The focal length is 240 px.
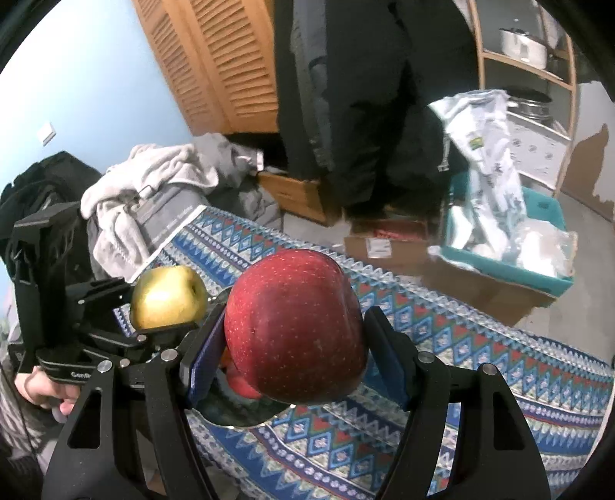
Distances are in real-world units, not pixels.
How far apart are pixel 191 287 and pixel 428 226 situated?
2.330ft

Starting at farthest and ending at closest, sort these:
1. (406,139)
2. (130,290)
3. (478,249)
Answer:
(406,139) > (478,249) > (130,290)

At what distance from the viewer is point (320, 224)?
3.329 ft

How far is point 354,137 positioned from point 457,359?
1.486 feet

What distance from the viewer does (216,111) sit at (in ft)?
2.738

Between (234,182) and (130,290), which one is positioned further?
(234,182)

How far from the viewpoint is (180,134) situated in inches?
41.75

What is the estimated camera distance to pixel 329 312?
0.302 ft

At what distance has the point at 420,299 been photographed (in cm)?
31.5

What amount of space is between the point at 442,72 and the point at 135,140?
4.071ft

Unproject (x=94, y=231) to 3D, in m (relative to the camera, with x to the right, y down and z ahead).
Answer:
(-0.659, -0.055, 0.560)

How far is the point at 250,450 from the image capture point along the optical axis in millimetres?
240

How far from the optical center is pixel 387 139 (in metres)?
0.489

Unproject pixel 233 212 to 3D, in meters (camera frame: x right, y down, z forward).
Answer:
(-0.261, -0.147, 0.942)

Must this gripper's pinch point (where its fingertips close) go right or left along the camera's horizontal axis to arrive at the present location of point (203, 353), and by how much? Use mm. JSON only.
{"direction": "left", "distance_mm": 37}

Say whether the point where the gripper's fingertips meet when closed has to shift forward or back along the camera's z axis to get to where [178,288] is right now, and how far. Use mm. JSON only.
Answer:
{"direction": "forward", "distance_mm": 29}

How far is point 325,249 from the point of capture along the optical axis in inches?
17.33

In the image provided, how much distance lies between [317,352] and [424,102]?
51.1 cm

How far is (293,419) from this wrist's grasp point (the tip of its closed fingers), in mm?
225

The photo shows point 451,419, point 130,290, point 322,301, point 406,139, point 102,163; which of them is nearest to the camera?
point 322,301

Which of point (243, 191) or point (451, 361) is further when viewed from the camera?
point (243, 191)

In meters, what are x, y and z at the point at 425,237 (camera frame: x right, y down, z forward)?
(0.389, -0.033, 0.650)

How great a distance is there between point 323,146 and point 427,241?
0.407m

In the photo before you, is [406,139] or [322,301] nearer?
[322,301]

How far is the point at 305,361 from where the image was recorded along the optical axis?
0.085m

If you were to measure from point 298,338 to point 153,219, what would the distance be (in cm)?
65.3

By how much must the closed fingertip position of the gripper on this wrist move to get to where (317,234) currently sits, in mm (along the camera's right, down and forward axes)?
(82, -95, 869)
